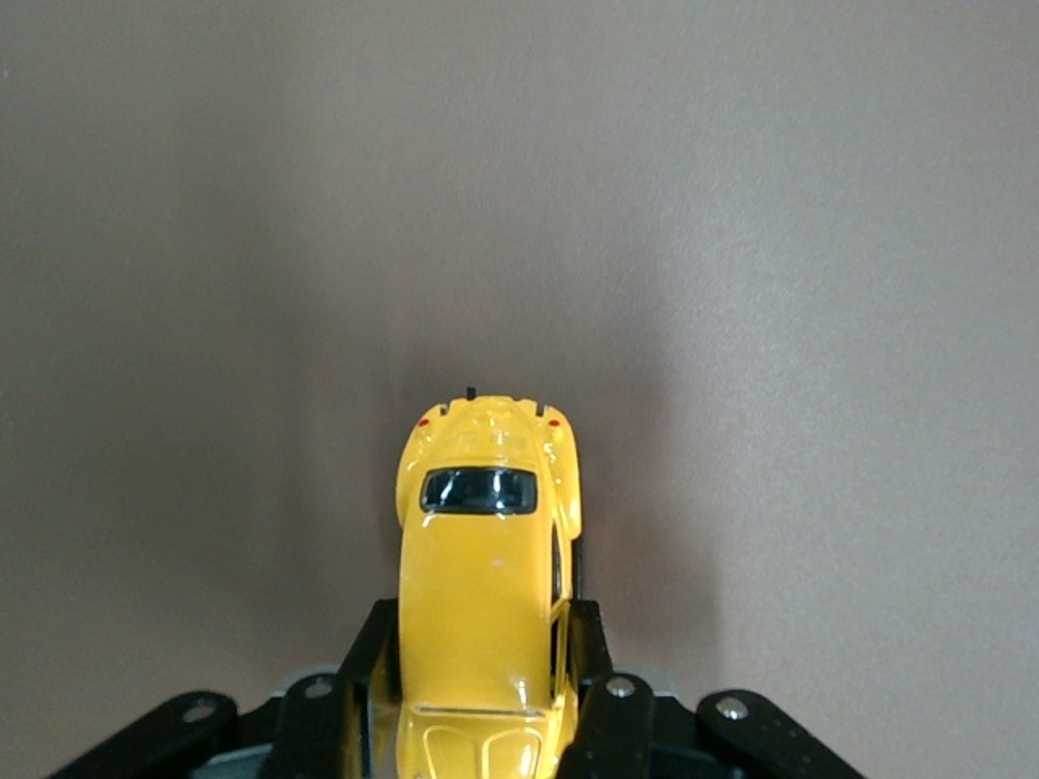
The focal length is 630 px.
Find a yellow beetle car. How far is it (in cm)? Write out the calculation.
Pixel: (489, 490)
Edge pixels: (400, 585), (572, 585)
Apparent size = 572 - 400 = 172 px
Actual size ≈ 4.0 cm
Distance = focal length * actual size / apparent size = 630 * 4.0 / 172 = 14.7 cm
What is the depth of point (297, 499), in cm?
17.6
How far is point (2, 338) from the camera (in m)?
0.186
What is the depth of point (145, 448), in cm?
18.1
